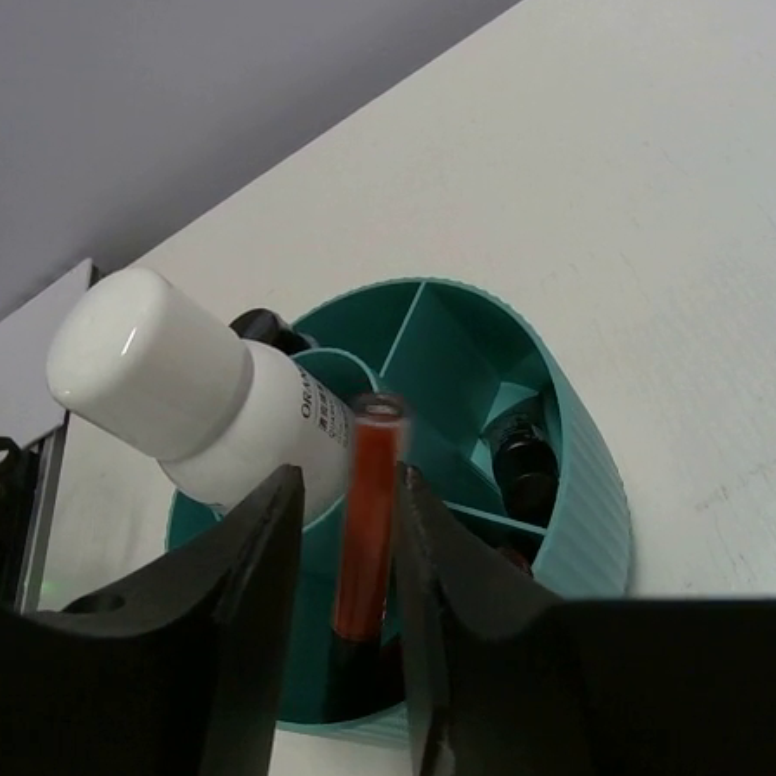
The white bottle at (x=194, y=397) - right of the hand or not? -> no
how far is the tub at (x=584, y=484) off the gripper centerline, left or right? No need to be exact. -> 0.06 metres right
